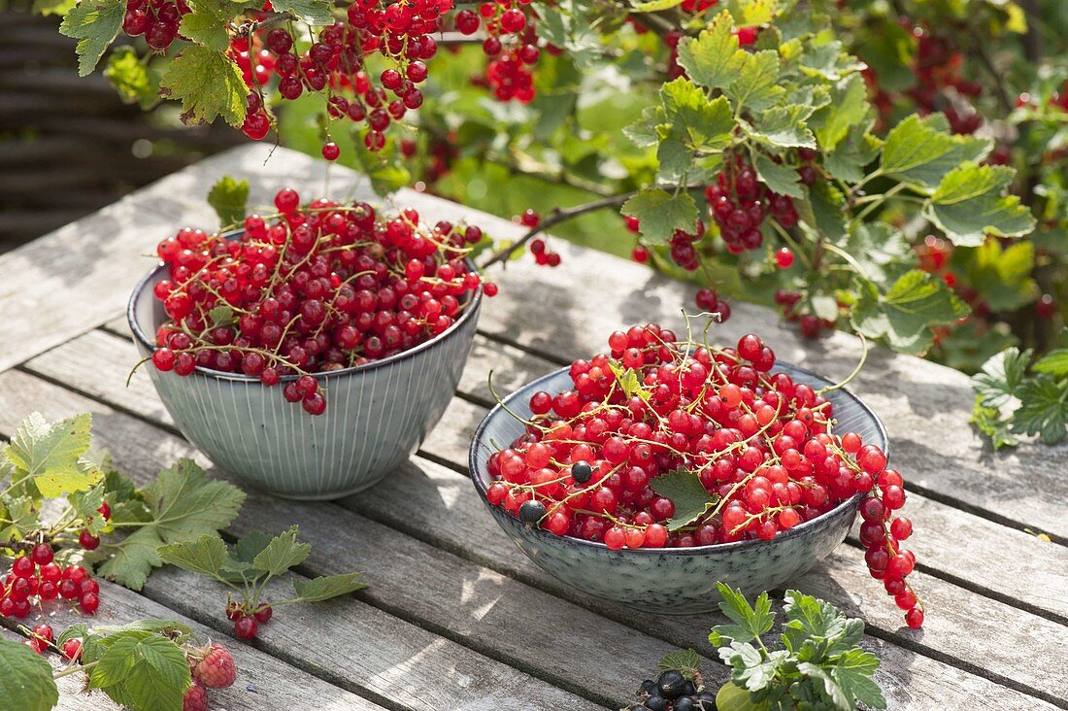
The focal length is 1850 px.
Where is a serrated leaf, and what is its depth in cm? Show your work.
Position in the image: (907, 310)
Edge pixels: (851, 321), (962, 301)
Apparent span = √((962 − 851)² + (321 − 301)²) = 113 px
Physical span ≈ 5.1 cm
Distance = focal length × physical span / apparent span = 1850 × 5.1 / 113 = 83.5 cm
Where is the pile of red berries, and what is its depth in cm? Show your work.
Position in the image: (698, 439)
Edge pixels: (529, 426), (904, 490)
Apparent span = √((904 − 529)² + (490 − 426)²) = 380 px
Physical span ≈ 13.7 cm
Distance = focal length × physical span / apparent span = 1850 × 13.7 / 380 = 66.7 cm
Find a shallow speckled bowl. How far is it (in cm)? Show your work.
Position in the image: (672, 564)
Edge pixels: (499, 523), (848, 529)
Apparent span = √((848 − 499)² + (529 − 523)²) = 349 px
Physical span ≈ 12.3 cm
Distance = focal length × physical span / apparent span = 1850 × 12.3 / 349 = 65.2 cm
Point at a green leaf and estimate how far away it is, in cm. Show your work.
Position in the image: (172, 520)
Edge pixels: (107, 576), (225, 481)
Apparent span = √((225 − 107)² + (576 − 481)²) = 151 px
Physical span ≈ 6.0 cm
Distance = focal length × physical span / apparent span = 1850 × 6.0 / 151 = 73.5 cm
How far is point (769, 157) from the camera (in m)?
0.807
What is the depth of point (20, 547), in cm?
71.7
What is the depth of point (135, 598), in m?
0.705
